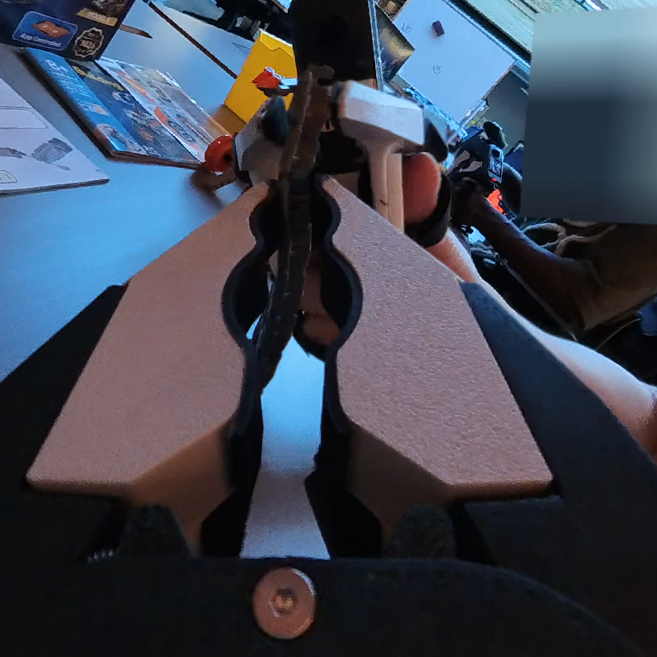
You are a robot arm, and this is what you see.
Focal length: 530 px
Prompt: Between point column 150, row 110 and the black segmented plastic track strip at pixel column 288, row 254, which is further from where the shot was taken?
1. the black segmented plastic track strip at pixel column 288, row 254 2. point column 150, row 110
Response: 2

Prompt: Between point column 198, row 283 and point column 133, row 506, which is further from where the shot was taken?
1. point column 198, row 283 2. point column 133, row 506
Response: 1

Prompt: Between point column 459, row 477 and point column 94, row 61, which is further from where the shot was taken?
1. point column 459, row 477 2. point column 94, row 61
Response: 2

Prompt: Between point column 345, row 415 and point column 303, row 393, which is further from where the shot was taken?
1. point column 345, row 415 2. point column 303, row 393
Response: 2

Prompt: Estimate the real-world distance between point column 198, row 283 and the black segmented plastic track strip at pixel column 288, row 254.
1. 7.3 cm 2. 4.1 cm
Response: 2

